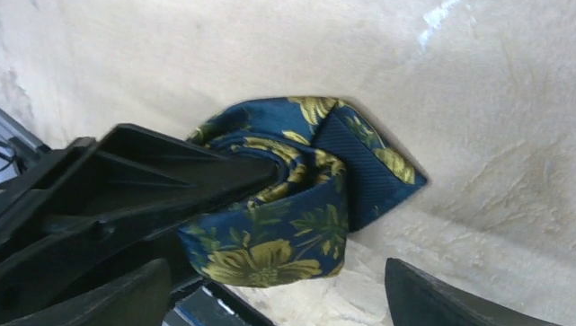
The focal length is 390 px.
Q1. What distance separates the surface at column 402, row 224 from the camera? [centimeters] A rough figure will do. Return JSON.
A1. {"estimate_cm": 18}

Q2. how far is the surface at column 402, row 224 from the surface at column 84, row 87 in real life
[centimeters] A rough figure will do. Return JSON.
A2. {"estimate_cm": 29}

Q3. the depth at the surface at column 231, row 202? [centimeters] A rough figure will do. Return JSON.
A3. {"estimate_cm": 17}

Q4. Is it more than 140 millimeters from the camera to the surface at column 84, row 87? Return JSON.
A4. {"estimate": true}

